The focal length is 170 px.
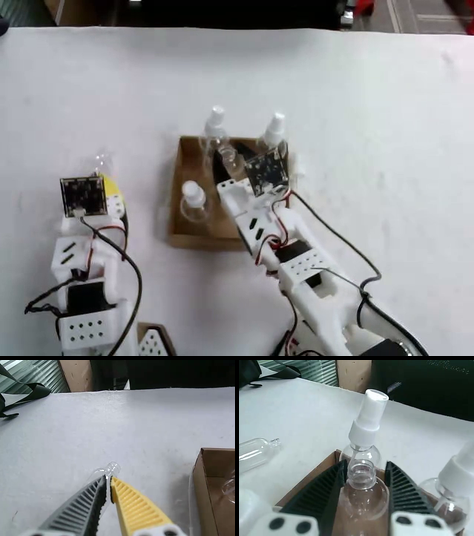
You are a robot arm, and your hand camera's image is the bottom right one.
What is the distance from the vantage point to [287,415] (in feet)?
1.308

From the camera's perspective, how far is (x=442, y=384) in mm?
431

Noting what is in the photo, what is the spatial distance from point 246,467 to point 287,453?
63 mm

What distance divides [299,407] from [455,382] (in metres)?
0.398

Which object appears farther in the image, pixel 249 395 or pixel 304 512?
pixel 249 395

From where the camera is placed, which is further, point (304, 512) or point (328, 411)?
point (328, 411)

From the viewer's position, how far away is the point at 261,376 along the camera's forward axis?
0.563 meters

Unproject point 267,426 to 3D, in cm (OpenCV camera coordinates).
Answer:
(-19.8, -4.6, 35.6)

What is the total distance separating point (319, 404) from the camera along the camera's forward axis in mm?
444

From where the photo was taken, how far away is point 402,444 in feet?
1.055

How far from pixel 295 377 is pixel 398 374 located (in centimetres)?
35.2

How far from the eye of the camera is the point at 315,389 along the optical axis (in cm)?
52.0

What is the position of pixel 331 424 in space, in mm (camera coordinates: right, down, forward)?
(-64, -53, 371)

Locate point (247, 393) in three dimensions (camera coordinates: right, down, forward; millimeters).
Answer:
(-332, -162, 488)

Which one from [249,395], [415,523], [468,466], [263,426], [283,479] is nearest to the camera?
[415,523]

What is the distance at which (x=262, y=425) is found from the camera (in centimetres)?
36.1

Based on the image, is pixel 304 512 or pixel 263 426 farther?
pixel 263 426

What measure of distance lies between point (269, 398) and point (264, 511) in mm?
367

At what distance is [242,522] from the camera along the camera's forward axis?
19.7 centimetres

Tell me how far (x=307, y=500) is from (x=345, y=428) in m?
0.275

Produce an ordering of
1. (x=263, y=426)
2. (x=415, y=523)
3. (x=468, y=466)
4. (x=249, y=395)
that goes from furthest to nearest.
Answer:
(x=249, y=395) → (x=263, y=426) → (x=468, y=466) → (x=415, y=523)

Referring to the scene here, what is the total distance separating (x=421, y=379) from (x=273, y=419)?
15.45 inches

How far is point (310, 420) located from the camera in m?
0.379
